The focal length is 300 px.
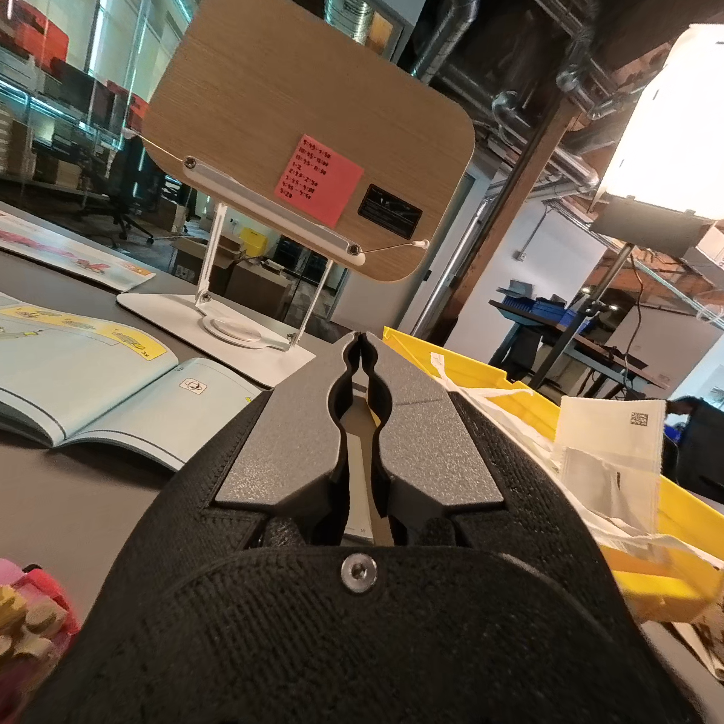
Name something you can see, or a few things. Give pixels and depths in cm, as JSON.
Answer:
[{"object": "wooden book stand", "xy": [313, 129], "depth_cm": 34.6}, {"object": "open instruction booklet", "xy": [98, 388], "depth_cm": 19.5}, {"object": "yellow bin", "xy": [493, 376], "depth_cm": 45.5}]

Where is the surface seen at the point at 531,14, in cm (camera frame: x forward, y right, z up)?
(243.3, 135.5, 278.3)

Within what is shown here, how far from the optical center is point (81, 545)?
12.9 centimetres

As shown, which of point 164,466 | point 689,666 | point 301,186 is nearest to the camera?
point 164,466

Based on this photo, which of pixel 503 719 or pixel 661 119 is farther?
pixel 661 119

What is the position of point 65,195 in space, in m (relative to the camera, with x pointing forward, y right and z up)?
(3.360, -3.276, 1.846)

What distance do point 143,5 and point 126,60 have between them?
0.74 meters

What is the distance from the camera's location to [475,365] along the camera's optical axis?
0.44 meters

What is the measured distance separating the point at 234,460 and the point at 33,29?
15.128ft

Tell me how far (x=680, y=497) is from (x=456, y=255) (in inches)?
169.54

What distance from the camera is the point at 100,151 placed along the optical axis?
3501 millimetres

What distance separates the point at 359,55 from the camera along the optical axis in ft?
1.14

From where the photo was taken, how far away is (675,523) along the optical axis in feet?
0.79

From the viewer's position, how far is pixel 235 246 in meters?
2.90

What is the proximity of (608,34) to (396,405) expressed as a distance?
3.50 meters

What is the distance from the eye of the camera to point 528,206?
4.55m

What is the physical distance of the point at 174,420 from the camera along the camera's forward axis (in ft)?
0.64

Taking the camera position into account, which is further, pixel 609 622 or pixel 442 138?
pixel 442 138
